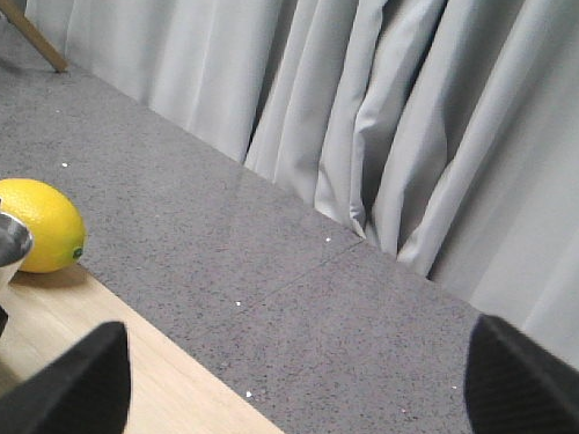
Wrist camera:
**Question:** am i right that the spot at [452, 141] is further from camera than the spot at [451, 407]
True or false?
**Answer:** true

**Question:** Of the two, the spot at [63, 208] and the spot at [299, 212], which one is farther back? Use a full sentence.
**Answer:** Looking at the spot at [63, 208] and the spot at [299, 212], the one further back is the spot at [299, 212].

**Question:** If I drew a straight line from the spot at [573, 123] to the spot at [451, 407], how long would it be? Use a full sentence.
**Answer:** The distance separating the spot at [573, 123] and the spot at [451, 407] is roughly 306mm.

**Question:** Of the spot at [573, 123] and the spot at [204, 377], is the latter farther from the camera? True or false?
**Answer:** false

**Question:** Tell me the distance from the camera to the spot at [5, 88]. Tell me briefly.
**Answer:** Measured from the camera, the spot at [5, 88] is 761mm away.

**Question:** How distant is the spot at [452, 141] from the spot at [63, 208]? Use a full sentence.
**Answer:** Between the spot at [63, 208] and the spot at [452, 141], the distance is 405mm.

